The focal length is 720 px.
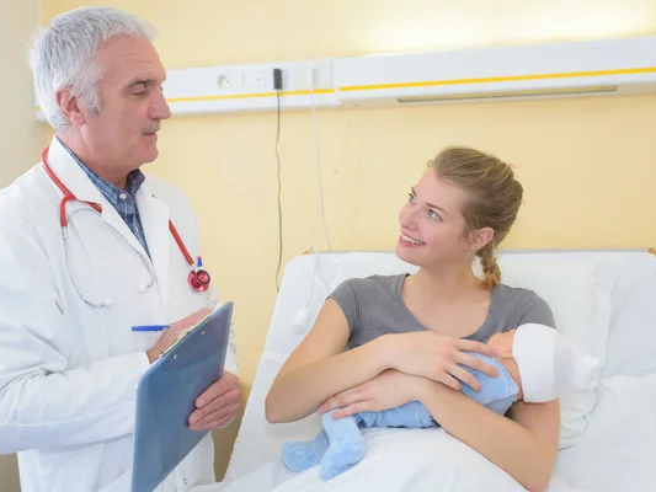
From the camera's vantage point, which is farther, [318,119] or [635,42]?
[318,119]

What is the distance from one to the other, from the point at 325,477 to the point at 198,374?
1.04ft

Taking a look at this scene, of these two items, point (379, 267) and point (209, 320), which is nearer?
point (209, 320)

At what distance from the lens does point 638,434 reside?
1.68 metres

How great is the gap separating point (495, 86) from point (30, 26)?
65.3 inches

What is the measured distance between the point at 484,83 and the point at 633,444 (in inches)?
42.0

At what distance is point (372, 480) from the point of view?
1.29m

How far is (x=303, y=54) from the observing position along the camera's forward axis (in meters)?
2.38

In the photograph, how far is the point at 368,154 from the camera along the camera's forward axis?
2351mm

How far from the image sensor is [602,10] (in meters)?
2.12

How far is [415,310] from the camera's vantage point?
5.80 feet

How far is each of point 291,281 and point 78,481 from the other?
90cm

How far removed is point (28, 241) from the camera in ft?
4.45

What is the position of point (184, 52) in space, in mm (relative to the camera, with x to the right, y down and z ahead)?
(-497, -669, 2493)

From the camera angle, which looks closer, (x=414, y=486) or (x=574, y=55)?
(x=414, y=486)

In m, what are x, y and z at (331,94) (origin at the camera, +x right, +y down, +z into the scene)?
(0.01, -0.49, 2.32)

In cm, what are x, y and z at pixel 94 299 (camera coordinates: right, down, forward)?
(-46, 11, 143)

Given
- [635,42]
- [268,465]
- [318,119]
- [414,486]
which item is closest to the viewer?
[414,486]

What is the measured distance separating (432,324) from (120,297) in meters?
0.73

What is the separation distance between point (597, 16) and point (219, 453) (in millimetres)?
1868

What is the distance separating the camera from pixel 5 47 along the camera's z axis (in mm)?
2470

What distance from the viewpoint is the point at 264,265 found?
2.50 m

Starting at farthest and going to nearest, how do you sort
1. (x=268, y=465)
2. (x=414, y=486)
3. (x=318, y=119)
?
(x=318, y=119)
(x=268, y=465)
(x=414, y=486)
